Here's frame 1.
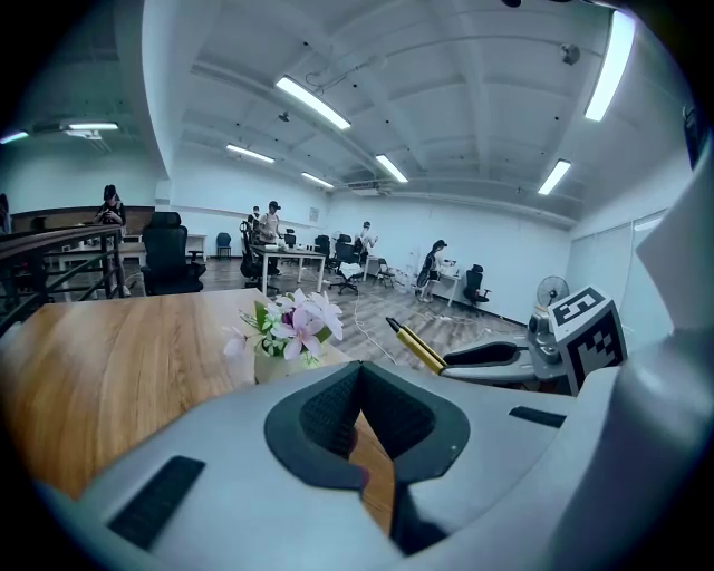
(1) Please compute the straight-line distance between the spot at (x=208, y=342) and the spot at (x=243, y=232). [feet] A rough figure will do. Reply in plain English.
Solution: Around 8 feet, point to point.
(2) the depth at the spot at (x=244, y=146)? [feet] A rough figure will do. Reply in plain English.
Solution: It's roughly 10 feet from the lens.
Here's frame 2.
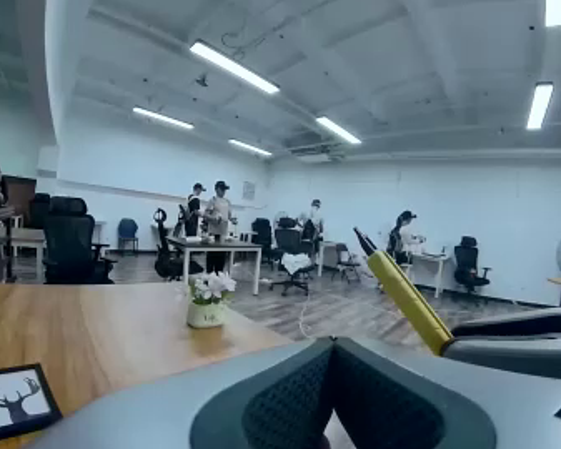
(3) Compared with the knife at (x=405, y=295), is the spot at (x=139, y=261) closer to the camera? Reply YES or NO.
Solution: NO
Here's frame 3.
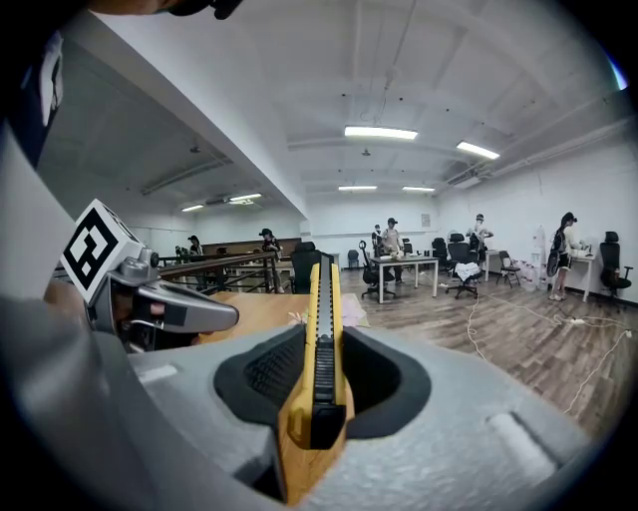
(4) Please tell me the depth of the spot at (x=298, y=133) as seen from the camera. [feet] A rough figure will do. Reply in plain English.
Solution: 9 feet or so.
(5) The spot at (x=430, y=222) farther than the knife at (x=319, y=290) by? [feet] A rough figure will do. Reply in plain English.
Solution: Around 18 feet, I think.
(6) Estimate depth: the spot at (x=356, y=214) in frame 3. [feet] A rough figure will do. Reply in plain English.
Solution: It's 19 feet away.
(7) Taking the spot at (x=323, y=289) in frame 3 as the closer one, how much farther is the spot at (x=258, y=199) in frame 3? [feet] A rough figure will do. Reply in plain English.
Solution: Around 18 feet deeper.
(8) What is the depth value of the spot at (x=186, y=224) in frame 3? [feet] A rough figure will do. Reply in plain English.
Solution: The spot at (x=186, y=224) in frame 3 sits about 18 feet away.
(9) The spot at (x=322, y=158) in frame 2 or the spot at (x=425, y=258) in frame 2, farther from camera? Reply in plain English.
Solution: Probably the spot at (x=322, y=158) in frame 2.
